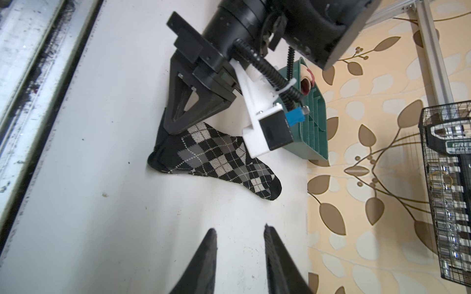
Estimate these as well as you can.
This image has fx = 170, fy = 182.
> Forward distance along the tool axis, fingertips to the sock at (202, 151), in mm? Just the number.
159
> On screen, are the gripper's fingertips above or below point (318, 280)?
above
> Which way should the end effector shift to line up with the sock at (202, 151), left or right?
left
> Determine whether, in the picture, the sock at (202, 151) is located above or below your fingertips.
above
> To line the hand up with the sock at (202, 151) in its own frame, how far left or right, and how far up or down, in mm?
left 58; down 38
